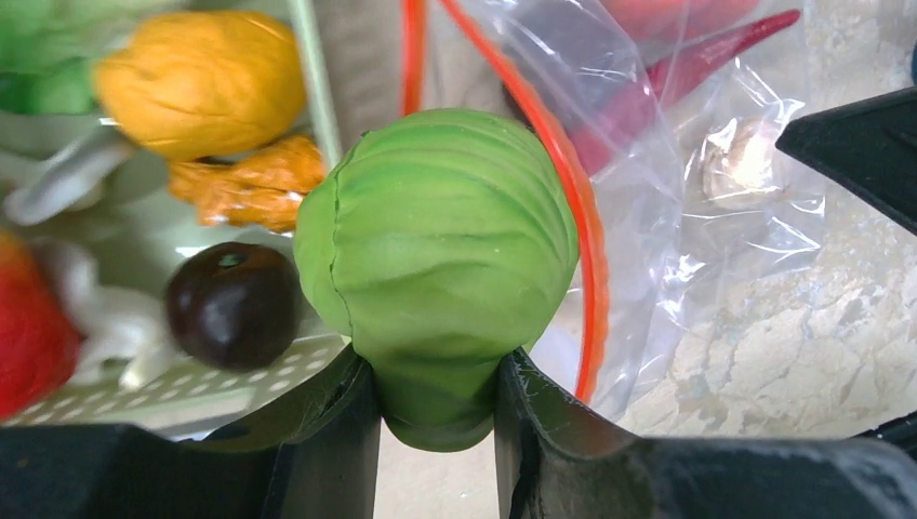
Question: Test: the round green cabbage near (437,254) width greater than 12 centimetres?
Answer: No

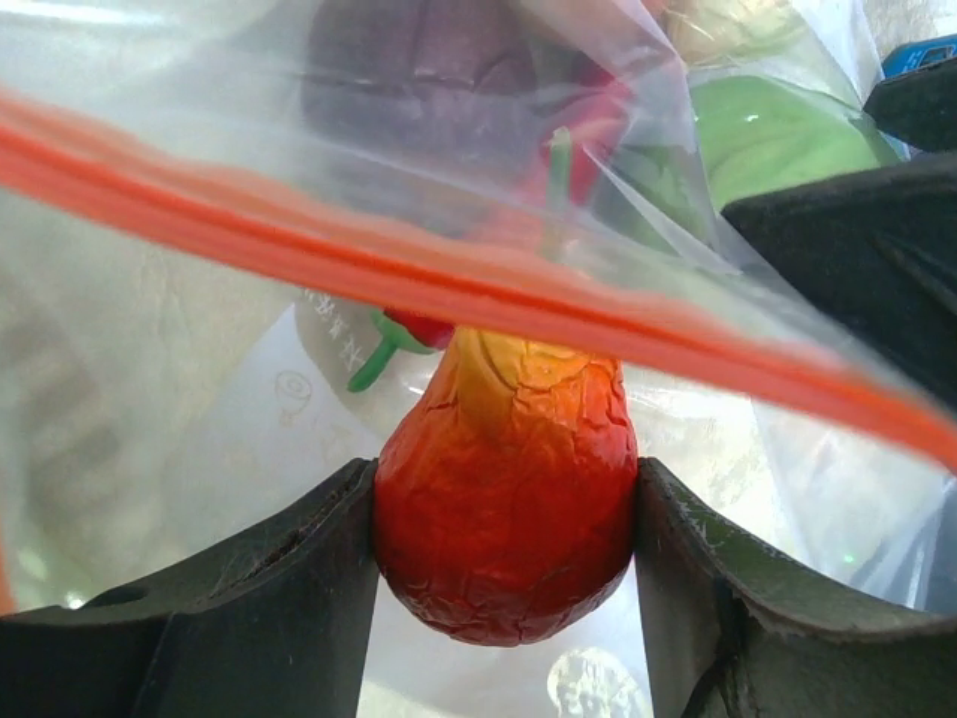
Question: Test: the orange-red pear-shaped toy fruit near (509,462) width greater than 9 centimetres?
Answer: No

